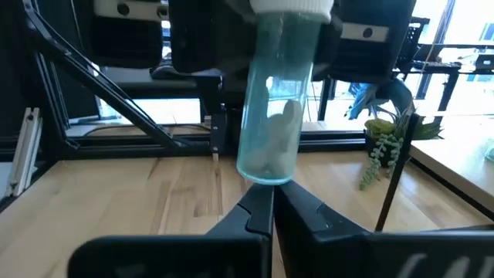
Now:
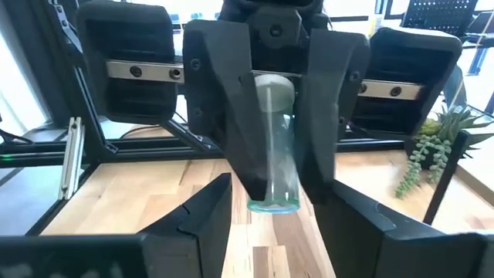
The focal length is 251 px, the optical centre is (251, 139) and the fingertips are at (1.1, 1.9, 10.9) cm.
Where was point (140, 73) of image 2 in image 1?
[127, 11]
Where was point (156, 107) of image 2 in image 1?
[141, 53]
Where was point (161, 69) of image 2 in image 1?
[149, 7]
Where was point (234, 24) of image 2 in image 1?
out of view
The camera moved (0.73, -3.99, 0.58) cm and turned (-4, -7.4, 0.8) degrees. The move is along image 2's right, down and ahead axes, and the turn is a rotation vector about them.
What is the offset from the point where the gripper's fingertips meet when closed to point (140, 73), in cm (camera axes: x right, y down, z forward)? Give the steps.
Match in image 1: (127, 11)
Lens distortion: small
Without the rotation = (127, 11) rotated by (4, 7.4, -0.8) degrees = (160, -3)
Parallax in y = -3 - 73 = -76 px
Pixels from centre = -3 - 139 = -142 px
Depth = (focal length · move down - pixels from centre · move ahead) / parallax = (251 · (-3.99) - (-142) · 0.58) / (-76) = (-1001.49 - (-82.36)) / (-76) = -919.13 / (-76) = 12.1 cm
Right of the camera = (x - centre x) · depth / focal length = (140 - 251) · 12.1 / 251 = -5.4 cm
Down from the camera = (y - centre y) · depth / focal length = (73 - 139) · 12.1 / 251 = -3.2 cm
From the fingertips = (right, down, depth) - fingertips = (-5.4, -3.2, 12.1) - (1.1, 1.9, 10.9) = (-6.5, -5.1, 1.2) cm
If I closed now, would that point be between the fingertips? no
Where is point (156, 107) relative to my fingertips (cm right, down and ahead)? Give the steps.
Match in image 1: (141, 53)
Lens distortion: small
Without the rotation = (141, 53) rotated by (4, 7.4, -0.8) degrees = (174, 39)
Parallax in y = 39 - 107 = -68 px
Pixels from centre = 39 - 139 = -100 px
Depth = (focal length · move down - pixels from centre · move ahead) / parallax = (251 · (-3.99) - (-100) · 0.58) / (-68) = (-1001.49 - (-58)) / (-68) = -943.49 / (-68) = 13.9 cm
Right of the camera = (x - centre x) · depth / focal length = (156 - 251) · 13.9 / 251 = -5.3 cm
Down from the camera = (y - centre y) · depth / focal length = (107 - 139) · 13.9 / 251 = -1.8 cm
From the fingertips = (right, down, depth) - fingertips = (-5.3, -1.8, 13.9) - (1.1, 1.9, 10.9) = (-6.4, -3.7, 3.0) cm
If I closed now, would that point be between the fingertips? no
